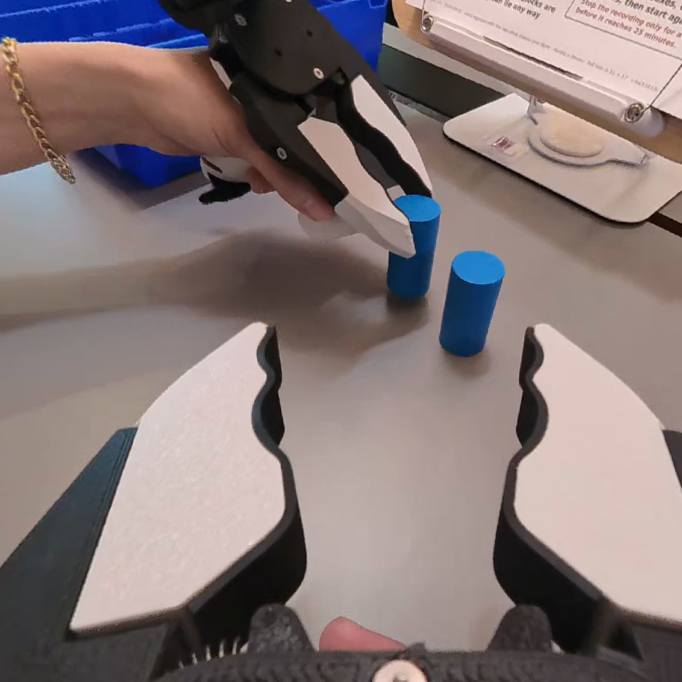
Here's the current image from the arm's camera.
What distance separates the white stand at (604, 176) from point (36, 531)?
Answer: Approx. 49.4 cm.
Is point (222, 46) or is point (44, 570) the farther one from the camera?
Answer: Point (222, 46).
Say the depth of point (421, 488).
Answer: Approx. 24.2 cm.
